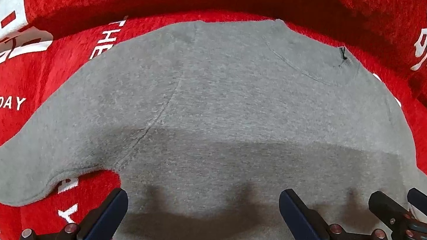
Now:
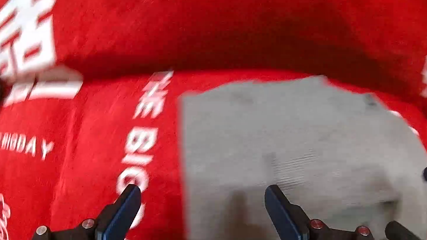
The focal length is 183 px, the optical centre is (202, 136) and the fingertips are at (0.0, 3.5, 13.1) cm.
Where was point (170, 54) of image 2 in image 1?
[120, 2]
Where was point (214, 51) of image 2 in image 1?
out of view
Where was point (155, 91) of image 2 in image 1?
[108, 38]
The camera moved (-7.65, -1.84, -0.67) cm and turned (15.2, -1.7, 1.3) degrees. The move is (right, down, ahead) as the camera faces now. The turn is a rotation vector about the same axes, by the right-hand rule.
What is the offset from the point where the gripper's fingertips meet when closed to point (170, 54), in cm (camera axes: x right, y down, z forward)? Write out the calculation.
In image 1: (120, 2)
Lens distortion: too large to triangulate
Depth ≈ 27.8 cm
Right of the camera ≈ -5.4 cm
Down from the camera ≈ -13.6 cm
From the fingertips = (right, down, depth) - fingertips = (-5.4, -13.6, 27.8) - (0.0, 3.5, 13.1) = (-5.4, -17.1, 14.7) cm
Between the fingers? no
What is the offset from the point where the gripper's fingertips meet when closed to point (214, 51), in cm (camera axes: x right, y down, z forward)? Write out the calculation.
In image 1: out of view, so can't triangulate
Depth ≈ 26.6 cm
Right of the camera ≈ 1.9 cm
Down from the camera ≈ -13.6 cm
From the fingertips = (right, down, depth) - fingertips = (1.9, -13.6, 26.6) - (0.0, 3.5, 13.1) = (1.9, -17.1, 13.5) cm
Between the fingers? no
